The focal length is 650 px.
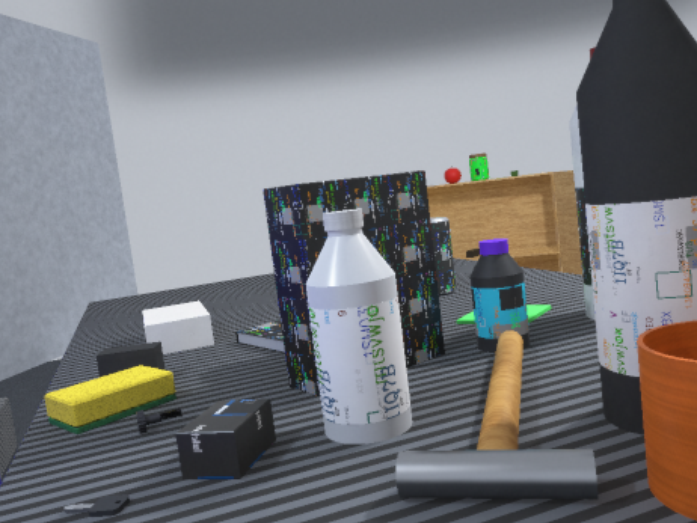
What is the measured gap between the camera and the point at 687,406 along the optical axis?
0.314m

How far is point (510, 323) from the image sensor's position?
2.157ft

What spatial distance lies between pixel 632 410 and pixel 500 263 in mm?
253

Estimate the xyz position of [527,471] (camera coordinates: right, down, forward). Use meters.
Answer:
(0.098, 0.115, 0.354)

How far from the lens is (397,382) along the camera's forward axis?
480 mm

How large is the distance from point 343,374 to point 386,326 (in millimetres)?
47

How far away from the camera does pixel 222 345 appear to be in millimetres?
863

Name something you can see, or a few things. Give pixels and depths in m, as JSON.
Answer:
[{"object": "box", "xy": [225, 439], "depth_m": 0.440}, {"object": "sponge", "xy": [109, 398], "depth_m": 0.598}, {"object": "bottle", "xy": [498, 296], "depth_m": 0.655}]

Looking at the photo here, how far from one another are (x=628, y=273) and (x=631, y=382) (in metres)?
0.074

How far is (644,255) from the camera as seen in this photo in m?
0.406

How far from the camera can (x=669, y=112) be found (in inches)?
15.30

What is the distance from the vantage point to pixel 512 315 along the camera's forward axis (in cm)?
65.7

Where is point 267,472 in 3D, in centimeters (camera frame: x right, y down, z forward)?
(-5.5, 14.5, 44.7)

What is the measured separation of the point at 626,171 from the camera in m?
0.404
